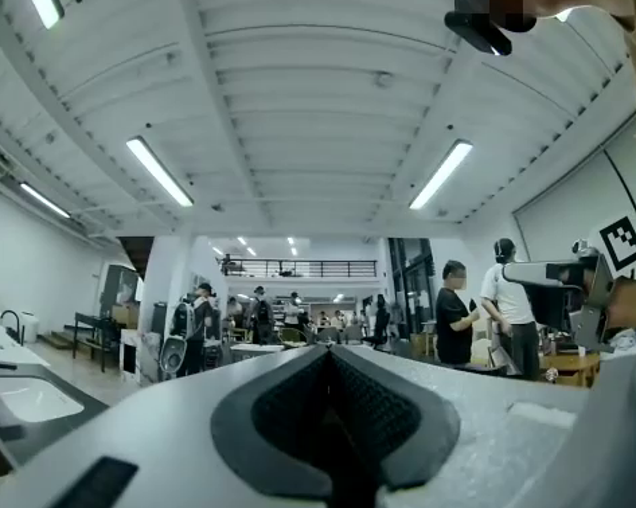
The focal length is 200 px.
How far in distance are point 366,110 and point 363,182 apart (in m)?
1.000

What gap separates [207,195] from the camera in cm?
260.1

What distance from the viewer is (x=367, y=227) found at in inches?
136.31

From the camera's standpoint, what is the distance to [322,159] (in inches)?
81.11

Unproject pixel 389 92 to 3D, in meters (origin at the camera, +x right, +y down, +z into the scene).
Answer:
(0.566, -1.309, 1.292)

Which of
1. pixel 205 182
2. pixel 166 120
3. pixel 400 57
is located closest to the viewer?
pixel 400 57

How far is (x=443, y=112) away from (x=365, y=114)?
0.710 meters

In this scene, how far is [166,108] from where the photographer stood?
131.9cm

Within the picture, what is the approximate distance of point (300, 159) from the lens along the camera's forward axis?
6.781 ft

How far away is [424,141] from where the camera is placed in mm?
1692

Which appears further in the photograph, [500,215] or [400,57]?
[500,215]

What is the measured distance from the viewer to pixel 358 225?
3.467 m

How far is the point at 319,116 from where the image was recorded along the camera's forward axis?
1.561 metres

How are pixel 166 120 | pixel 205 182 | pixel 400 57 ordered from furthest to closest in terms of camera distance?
pixel 205 182 → pixel 166 120 → pixel 400 57

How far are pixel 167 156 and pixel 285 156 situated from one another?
1373 mm

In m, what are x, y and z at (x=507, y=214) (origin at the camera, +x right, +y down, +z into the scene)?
(2.861, -0.561, 2.314)

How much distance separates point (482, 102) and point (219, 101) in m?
2.276

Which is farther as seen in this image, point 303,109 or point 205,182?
point 205,182

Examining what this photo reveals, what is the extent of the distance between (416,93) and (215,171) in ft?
7.346

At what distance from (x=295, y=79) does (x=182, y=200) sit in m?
1.869

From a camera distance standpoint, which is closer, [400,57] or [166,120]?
[400,57]

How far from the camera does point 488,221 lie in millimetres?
2687

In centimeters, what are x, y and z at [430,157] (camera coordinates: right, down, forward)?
(126.6, -107.4, 193.4)
